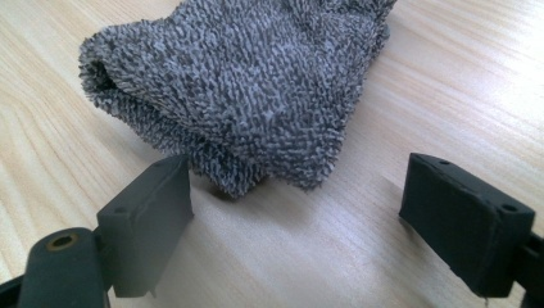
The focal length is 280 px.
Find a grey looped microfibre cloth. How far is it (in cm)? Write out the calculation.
Pixel: (229, 78)
Edge pixels: (89, 98), (357, 98)
Apparent size = 357 - 89 = 268 px
Physical size ≈ 8.7 cm
Distance from the camera = focal length × physical size / apparent size = 280 × 8.7 / 268 = 9.1 cm
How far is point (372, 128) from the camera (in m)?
0.120
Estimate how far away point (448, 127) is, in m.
0.120
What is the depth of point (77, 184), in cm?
10.9
